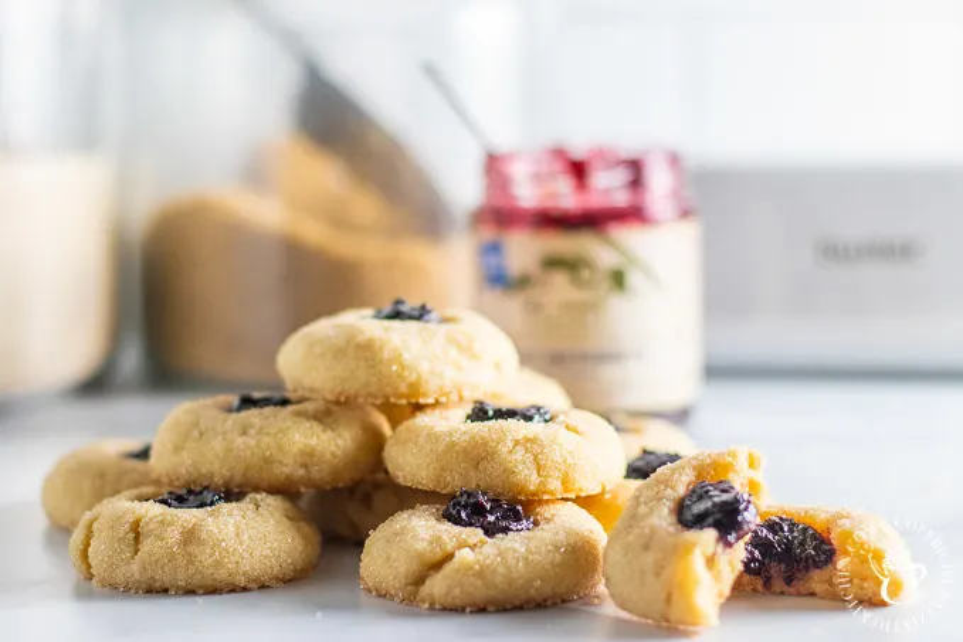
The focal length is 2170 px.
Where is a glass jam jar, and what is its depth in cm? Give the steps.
Position in the image: (597, 275)
Edges: (535, 153), (677, 420)
Size in the image = √((677 − 535)² + (420 − 153)²) = 302 px
Physical size ≈ 8.4 cm
Depth = focal length × physical size ÷ size in the image = 2170 × 8.4 ÷ 302 = 60.4 cm
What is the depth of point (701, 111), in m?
0.798
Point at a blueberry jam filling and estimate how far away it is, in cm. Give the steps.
Position in the image: (485, 513)
Edges: (446, 506), (533, 525)
Size in the image = √((533 − 446)² + (525 − 506)²) = 89 px
Physical size ≈ 1.9 cm
Depth = focal length × physical size ÷ size in the image = 2170 × 1.9 ÷ 89 = 46.3 cm
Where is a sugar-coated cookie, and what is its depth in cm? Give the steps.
Position in the image: (485, 554)
Edges: (363, 560), (602, 549)
Size in the image = √((602 − 363)² + (560 − 549)²) = 239 px
Physical size ≈ 4.8 cm
Depth = focal length × physical size ÷ size in the image = 2170 × 4.8 ÷ 239 = 43.6 cm
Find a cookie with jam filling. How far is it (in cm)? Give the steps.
Position in the image: (507, 452)
Edges: (385, 447), (623, 455)
Size in the image = √((623 − 385)² + (455 − 447)²) = 238 px
Physical size ≈ 5.0 cm
Depth = focal length × physical size ÷ size in the image = 2170 × 5.0 ÷ 238 = 45.6 cm
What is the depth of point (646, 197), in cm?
59.9
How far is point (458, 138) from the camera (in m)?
0.682
